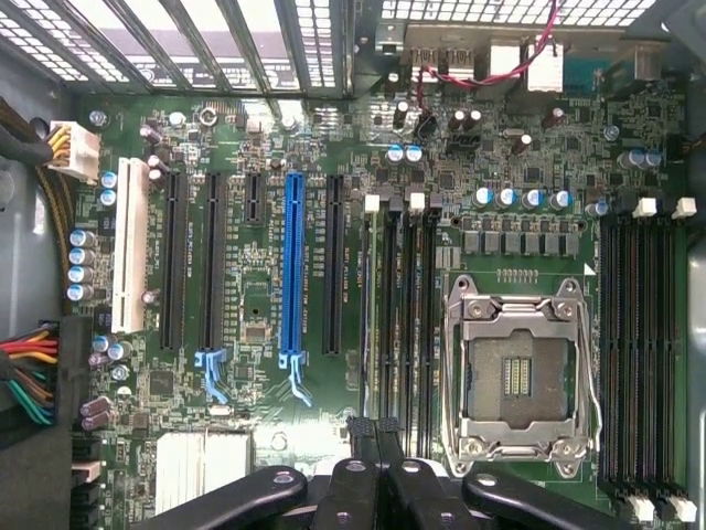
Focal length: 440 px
Please determine how far apart the surface at (534, 266) and the surface at (490, 334) are. In cm, please. Roughly is fine. Return JSON.
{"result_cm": 4}
Compute the depth of the surface at (299, 224) in camera coordinates. In cm, please. Roughly is fine. Return JSON.
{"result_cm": 22}
How far does the surface at (140, 215) lie from the point of view of this shot, in cm? Roughly is fine. Return JSON.
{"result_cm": 22}
Estimate the distance from the camera to the surface at (571, 398). In cm, please. Roughly is fine. Return JSON.
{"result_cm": 22}
Can you tell how far the surface at (451, 230) is from the camera, in cm? Roughly is fine. Return JSON.
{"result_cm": 23}
From the camera, how far is the surface at (589, 370), in cm? Roughly is fine. Return JSON.
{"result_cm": 22}
Depth reading at the surface at (490, 334), in cm? Roughly is fine. Return JSON.
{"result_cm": 22}
